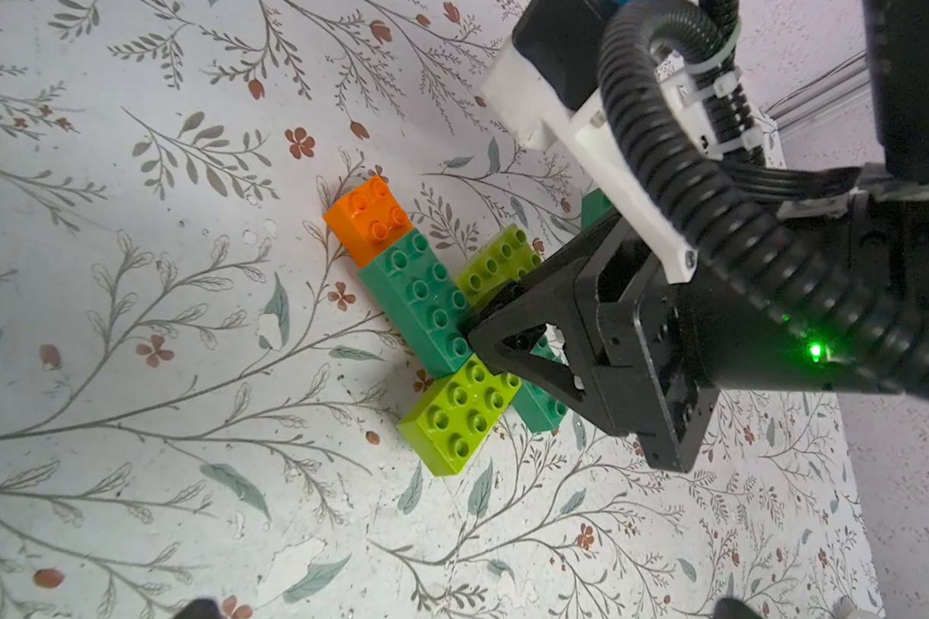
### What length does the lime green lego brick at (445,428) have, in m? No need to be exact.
0.05

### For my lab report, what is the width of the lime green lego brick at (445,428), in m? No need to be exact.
0.03

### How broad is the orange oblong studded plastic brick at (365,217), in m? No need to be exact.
0.03

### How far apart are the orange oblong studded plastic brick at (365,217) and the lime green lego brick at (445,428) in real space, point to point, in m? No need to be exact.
0.11

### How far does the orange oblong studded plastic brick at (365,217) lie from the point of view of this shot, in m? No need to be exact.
0.25

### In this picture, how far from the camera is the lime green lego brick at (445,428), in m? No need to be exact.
0.23

